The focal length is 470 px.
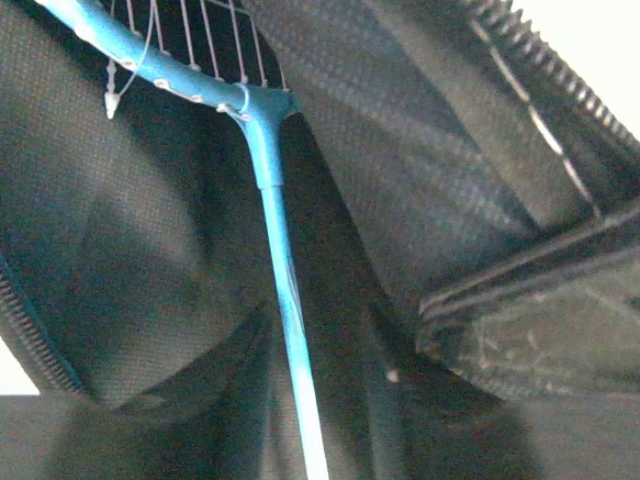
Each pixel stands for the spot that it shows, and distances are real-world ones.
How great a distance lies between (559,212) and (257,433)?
0.310ft

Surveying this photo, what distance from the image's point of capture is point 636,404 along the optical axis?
3.4cm

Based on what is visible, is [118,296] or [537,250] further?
[118,296]

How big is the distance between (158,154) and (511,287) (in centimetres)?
11.6

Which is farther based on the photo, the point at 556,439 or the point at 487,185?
the point at 487,185

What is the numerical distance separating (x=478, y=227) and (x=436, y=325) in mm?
20

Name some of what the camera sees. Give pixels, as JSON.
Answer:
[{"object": "light-blue racket", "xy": [271, 201]}]

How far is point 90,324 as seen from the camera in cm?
14.9

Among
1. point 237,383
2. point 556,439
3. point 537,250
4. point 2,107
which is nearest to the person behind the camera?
point 556,439

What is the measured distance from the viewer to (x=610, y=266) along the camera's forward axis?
6.2 cm

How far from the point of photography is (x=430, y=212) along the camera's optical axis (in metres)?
0.079

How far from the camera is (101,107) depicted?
13.7 centimetres

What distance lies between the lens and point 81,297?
5.73 inches

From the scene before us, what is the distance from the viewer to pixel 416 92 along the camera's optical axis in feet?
0.228

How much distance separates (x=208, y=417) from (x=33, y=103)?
0.337ft

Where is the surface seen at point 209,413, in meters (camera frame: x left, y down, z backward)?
(0.017, 0.027, -0.073)

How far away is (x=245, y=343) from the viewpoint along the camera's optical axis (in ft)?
0.356

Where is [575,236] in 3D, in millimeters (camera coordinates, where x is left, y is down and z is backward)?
(-36, 0, -65)
